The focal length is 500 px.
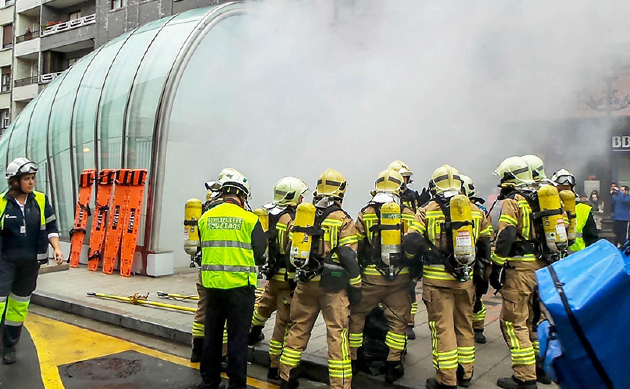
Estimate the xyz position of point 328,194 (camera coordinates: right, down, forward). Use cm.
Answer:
(10, 0, 390)

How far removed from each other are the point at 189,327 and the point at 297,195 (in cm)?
197

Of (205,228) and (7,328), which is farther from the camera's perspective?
(7,328)

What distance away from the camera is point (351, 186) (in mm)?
8137

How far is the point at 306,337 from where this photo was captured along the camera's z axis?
3.81m

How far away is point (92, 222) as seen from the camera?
896cm

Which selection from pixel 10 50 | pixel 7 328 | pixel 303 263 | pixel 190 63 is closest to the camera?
pixel 303 263

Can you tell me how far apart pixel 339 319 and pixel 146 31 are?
8518 mm

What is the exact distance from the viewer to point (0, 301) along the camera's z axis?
13.6ft

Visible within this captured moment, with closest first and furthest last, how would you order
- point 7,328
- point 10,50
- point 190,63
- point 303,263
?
point 303,263
point 7,328
point 190,63
point 10,50

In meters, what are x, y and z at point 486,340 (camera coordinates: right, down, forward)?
(1.67, 1.42, 4.83)

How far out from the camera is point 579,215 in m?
4.97

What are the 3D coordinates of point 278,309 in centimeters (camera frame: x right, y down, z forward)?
(-31, 97, 421)

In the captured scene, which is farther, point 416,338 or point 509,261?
point 416,338

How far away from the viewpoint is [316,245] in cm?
367

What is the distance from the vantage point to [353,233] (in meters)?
3.72

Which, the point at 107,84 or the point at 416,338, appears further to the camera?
the point at 107,84

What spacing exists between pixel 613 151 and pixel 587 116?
316cm

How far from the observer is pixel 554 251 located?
364 cm

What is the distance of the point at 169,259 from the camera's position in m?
8.17

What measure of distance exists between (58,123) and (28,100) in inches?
726

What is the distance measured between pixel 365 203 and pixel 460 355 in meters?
4.68

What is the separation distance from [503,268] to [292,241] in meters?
1.61
